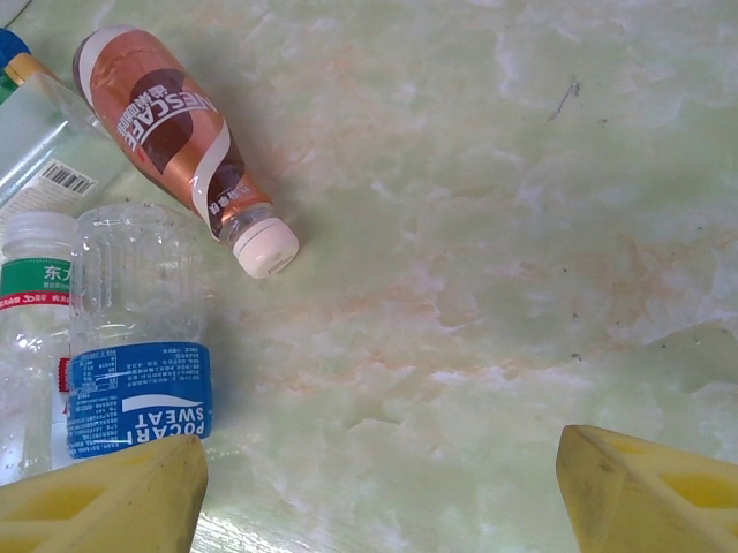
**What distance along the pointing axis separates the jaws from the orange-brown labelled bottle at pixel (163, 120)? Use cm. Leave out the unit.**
17.2

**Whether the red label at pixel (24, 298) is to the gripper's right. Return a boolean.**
False

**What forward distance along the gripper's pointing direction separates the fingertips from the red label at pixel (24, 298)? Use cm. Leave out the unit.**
14.2

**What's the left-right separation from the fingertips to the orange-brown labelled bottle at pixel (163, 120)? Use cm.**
left: 10.9

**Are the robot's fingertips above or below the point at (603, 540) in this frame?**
Above

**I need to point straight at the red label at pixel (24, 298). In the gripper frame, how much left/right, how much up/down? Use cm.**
left: 18.8, then down: 3.8

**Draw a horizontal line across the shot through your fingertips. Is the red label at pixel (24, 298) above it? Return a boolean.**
True

